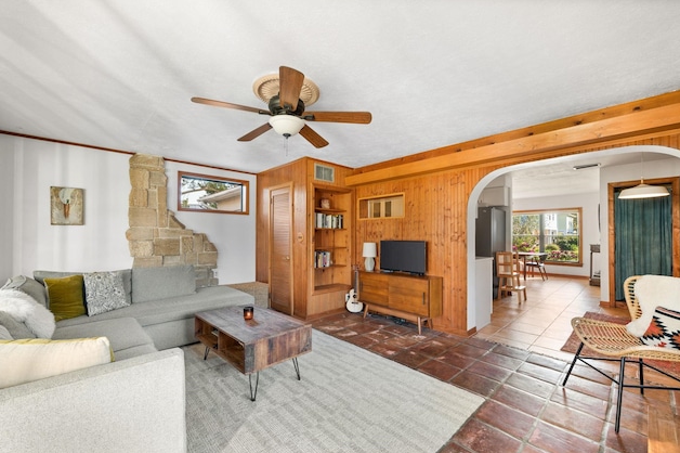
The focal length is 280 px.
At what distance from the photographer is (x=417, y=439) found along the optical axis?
1749 millimetres

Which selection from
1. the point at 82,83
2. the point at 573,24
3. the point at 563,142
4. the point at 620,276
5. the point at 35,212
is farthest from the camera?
the point at 620,276

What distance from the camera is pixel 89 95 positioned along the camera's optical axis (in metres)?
2.38

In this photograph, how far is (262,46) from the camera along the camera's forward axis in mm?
1719

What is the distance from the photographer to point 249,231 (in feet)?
17.0

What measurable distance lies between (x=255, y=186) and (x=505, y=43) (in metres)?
4.44

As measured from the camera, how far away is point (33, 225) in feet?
11.0

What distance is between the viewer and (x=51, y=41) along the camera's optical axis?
1.70m

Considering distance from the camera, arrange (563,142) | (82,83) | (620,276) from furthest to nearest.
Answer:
(620,276) → (563,142) → (82,83)

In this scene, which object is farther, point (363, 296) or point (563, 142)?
point (363, 296)

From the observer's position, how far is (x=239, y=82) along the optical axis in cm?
213

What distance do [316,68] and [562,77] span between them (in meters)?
1.78

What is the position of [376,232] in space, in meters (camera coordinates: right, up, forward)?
(0.60, -0.10, 4.68)

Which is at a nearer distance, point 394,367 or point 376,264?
point 394,367

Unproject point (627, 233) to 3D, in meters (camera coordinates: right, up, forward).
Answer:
(4.98, -0.13, 4.92)

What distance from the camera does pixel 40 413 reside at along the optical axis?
99cm

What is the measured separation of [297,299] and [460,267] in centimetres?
240

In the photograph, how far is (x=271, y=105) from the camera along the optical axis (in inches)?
81.0

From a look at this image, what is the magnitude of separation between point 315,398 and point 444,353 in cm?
157

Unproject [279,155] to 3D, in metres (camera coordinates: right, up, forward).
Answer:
(-0.88, 1.03, 4.12)

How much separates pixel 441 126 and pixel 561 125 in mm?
1117

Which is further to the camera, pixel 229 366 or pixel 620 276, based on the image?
pixel 620 276

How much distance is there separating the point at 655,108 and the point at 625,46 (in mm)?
981
